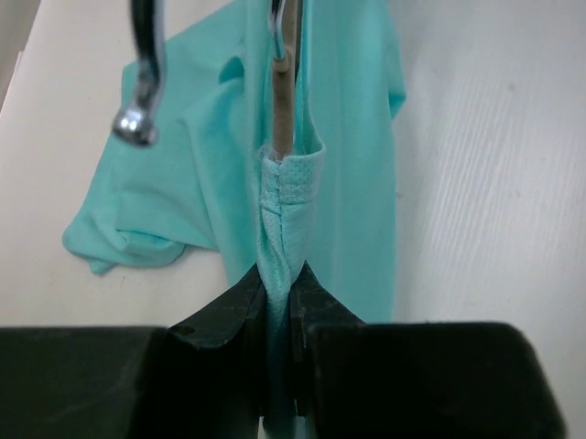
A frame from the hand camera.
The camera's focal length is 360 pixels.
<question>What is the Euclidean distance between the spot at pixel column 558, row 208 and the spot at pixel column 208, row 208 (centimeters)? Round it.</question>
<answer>27</answer>
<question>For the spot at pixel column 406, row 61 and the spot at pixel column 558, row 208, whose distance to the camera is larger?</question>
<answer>spot at pixel column 406, row 61</answer>
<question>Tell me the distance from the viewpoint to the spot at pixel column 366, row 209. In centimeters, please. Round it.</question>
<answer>28</answer>
